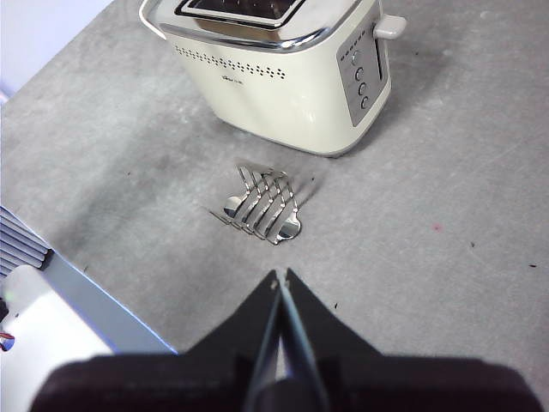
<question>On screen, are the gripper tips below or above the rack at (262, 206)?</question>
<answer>below</answer>
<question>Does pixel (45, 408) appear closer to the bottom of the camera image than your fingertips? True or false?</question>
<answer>true</answer>
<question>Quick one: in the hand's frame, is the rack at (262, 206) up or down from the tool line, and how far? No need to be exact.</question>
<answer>down by 107 millimeters</answer>
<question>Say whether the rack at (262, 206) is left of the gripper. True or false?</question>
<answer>true</answer>
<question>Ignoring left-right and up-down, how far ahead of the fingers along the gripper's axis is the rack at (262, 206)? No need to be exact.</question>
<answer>about 352 millimeters</answer>
